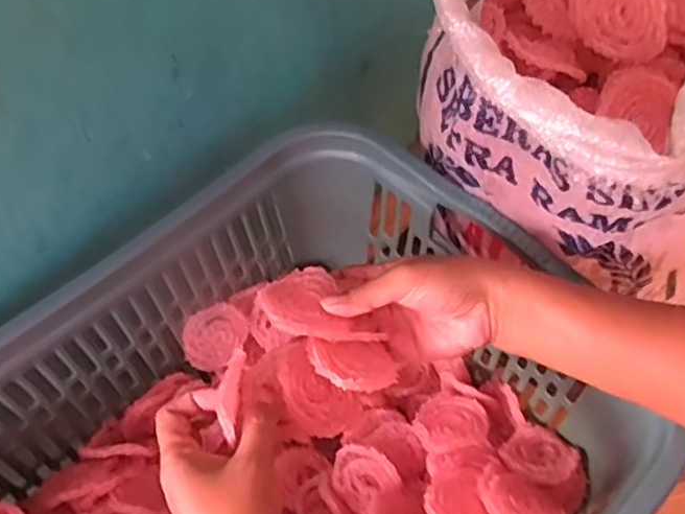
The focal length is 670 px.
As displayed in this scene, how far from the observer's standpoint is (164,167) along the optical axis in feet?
2.142

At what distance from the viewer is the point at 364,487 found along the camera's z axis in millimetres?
631

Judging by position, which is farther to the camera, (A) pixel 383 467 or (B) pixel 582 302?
(A) pixel 383 467

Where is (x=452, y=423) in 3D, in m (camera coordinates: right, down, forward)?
(0.101, 0.147, 0.607)

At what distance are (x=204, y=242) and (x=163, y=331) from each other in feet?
0.321

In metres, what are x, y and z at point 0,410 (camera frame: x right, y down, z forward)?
(-0.266, 0.118, 0.561)

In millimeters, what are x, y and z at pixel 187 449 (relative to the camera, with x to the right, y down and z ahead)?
(-90, 113, 418)

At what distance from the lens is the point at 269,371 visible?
460 mm

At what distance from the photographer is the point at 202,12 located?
1.918ft

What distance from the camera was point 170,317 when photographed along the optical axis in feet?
2.089

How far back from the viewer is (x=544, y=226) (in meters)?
0.495

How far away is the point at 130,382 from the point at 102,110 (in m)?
0.255

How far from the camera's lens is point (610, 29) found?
0.467m

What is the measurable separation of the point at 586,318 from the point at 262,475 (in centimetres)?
22.2

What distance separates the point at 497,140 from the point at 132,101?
1.036 ft

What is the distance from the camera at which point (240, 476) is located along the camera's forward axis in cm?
39.9

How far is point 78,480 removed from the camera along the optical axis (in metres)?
0.606

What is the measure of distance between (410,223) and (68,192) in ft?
0.949

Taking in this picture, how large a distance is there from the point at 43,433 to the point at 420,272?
14.73 inches
